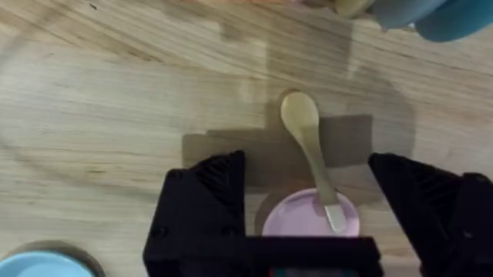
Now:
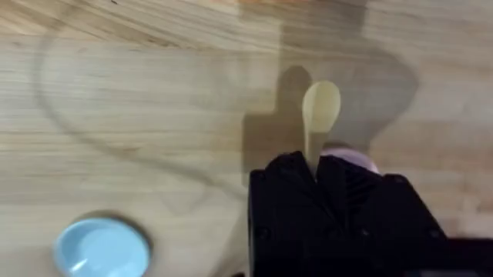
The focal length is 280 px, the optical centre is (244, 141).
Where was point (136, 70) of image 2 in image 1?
[111, 83]
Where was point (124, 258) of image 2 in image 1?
out of view
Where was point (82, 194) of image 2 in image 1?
[28, 221]
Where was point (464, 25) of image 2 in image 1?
[459, 70]
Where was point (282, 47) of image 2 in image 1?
[273, 74]
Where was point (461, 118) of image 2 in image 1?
[454, 165]
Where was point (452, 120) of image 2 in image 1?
[445, 166]
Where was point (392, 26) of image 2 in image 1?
[389, 64]
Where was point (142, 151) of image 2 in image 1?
[107, 175]
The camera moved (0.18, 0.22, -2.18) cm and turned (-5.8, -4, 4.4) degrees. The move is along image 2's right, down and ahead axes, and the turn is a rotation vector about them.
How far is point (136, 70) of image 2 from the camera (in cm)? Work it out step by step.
In image 1: (111, 83)
Lens distortion: small
Without the rotation = (111, 83) rotated by (5.8, 4, -4.4) degrees = (126, 65)
Disparity in x = 126 - 136 = -10 px
Pixels from centre = 126 - 244 = -118 px
Depth = (focal length × move right - pixels from centre × move ahead) / disparity = (280 × 0.18 - (-118) × (-2.18)) / (-10) = (50.4 - 257.24) / (-10) = -206.84 / (-10) = 20.7 cm
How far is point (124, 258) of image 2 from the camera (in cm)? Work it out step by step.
In image 1: out of view, so can't triangulate
Depth ≈ 26.1 cm
